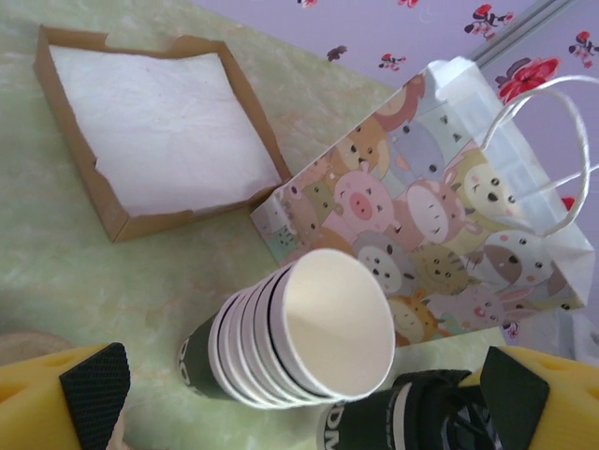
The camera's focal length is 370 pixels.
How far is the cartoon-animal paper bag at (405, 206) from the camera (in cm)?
31.1
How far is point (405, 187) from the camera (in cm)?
30.1
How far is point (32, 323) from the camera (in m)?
0.284
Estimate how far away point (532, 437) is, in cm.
7.1
